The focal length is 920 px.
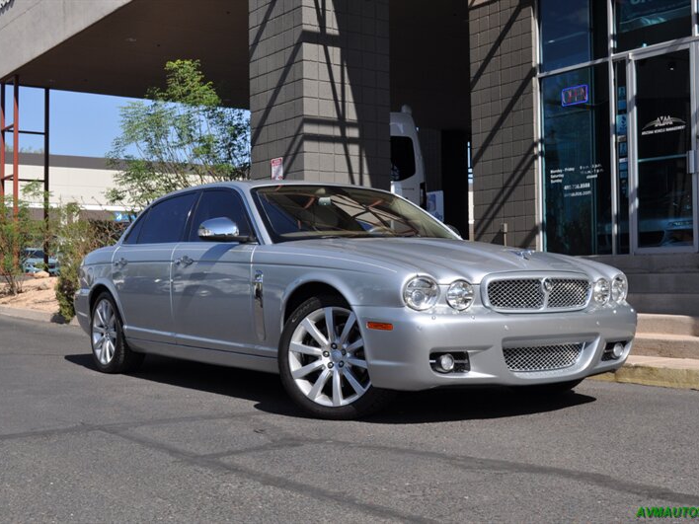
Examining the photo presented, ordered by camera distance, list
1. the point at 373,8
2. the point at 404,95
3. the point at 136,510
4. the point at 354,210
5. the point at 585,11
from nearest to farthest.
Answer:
the point at 136,510 → the point at 354,210 → the point at 585,11 → the point at 373,8 → the point at 404,95

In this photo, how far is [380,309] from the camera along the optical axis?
5.37 meters

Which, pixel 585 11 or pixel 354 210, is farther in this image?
pixel 585 11

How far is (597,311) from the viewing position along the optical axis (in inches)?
231

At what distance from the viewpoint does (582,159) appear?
12.3 m

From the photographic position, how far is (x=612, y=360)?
601 cm

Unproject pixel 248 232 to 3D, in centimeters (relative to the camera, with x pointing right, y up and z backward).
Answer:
(-73, 21, -665)

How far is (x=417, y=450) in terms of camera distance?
479 cm

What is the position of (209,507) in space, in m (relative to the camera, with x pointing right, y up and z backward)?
(-0.57, -1.01, -3.78)

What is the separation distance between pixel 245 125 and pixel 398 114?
10.2 feet

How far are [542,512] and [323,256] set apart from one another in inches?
103

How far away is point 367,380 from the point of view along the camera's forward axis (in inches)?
219

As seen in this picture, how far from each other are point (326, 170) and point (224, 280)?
24.6ft

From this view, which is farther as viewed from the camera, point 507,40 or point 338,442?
point 507,40

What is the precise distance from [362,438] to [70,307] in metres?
10.5

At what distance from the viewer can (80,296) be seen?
8.64 m

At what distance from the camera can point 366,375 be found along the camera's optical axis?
556 centimetres

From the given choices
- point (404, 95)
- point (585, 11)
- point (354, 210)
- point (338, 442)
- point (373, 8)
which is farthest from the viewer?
point (404, 95)

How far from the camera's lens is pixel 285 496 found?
12.9 ft

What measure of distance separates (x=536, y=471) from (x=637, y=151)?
8.13 m

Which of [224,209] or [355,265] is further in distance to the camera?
[224,209]

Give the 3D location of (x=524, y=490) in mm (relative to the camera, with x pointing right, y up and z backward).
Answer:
(755, -987, -3971)

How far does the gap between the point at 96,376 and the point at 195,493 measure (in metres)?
4.27
